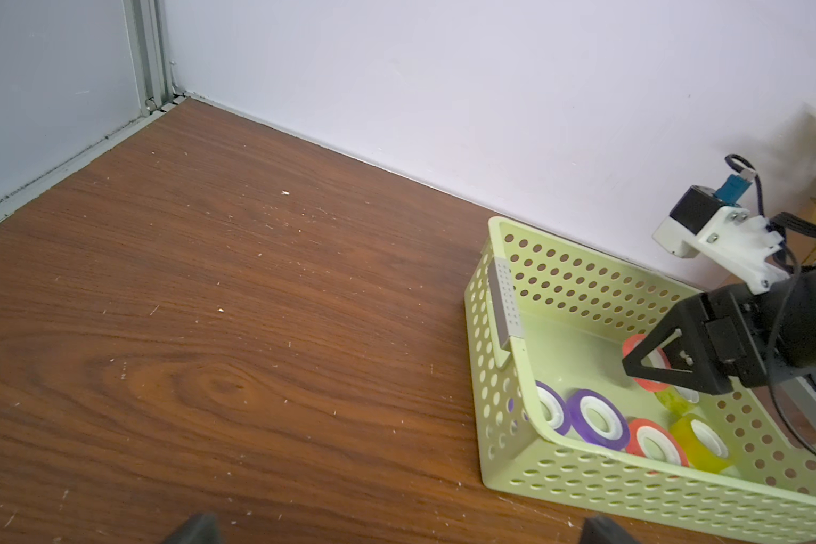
1. A vertical line starts at the photo's centre and slides sideways. To cross the purple roll at (x=594, y=417) before reaching a side edge, which way should it slide, left or right?
right
2. If this photo were mirrored horizontally, on which side of the gripper would the purple roll at (x=594, y=417) appear, right or left?
left
3. Suppose the left side of the image were blacked out. Would the part of the pale green storage box at (x=587, y=300) be hidden?
no
